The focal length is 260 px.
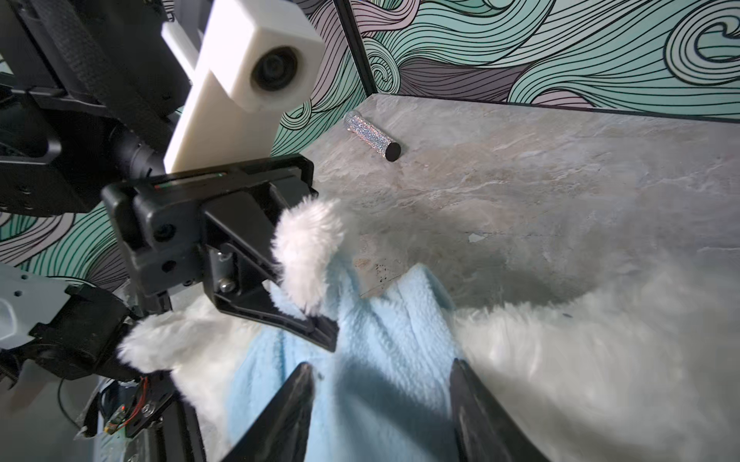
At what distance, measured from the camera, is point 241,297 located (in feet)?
0.458

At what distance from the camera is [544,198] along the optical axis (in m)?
0.359

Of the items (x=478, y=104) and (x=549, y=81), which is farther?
(x=478, y=104)

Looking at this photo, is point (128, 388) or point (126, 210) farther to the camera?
point (128, 388)

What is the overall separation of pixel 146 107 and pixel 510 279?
34.5 centimetres

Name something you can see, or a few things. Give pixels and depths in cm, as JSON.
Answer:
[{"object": "blue garment", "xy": [384, 319], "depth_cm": 10.8}, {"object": "raised paw", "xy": [308, 248], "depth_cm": 10.3}]

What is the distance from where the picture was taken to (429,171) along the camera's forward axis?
47.8cm

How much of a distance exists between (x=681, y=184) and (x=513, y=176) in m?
0.181

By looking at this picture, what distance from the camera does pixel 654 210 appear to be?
30.0 cm

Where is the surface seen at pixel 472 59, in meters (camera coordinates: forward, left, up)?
(0.567, -0.200, 0.343)

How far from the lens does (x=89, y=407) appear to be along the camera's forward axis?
1.287 ft

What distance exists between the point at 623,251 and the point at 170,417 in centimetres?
58.0

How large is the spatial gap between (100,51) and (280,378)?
6.56 inches

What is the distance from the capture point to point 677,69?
372mm

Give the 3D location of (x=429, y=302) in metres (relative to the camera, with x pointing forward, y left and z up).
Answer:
(0.108, -0.020, -0.029)

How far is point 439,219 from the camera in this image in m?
0.399

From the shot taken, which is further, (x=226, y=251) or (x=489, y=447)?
(x=226, y=251)

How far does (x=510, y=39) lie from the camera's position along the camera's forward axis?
0.494 metres
